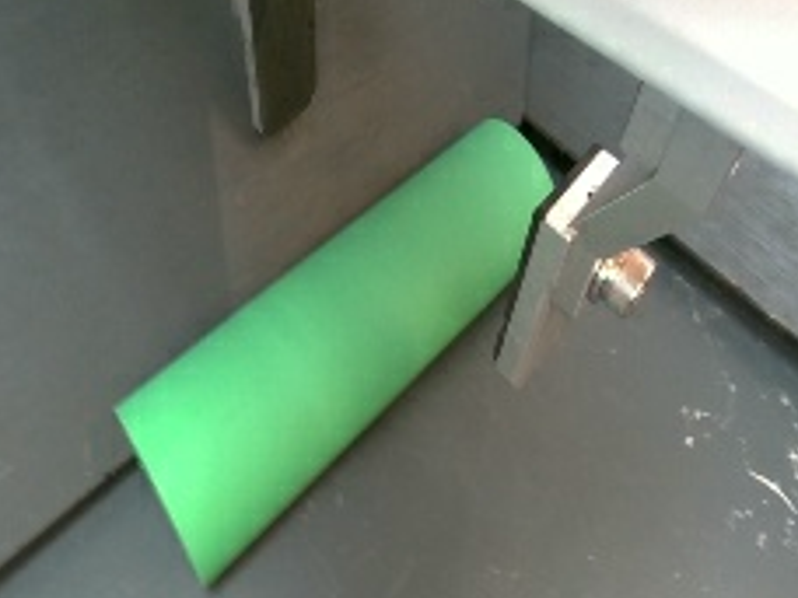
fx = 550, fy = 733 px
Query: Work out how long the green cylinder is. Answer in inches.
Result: 5.8 inches
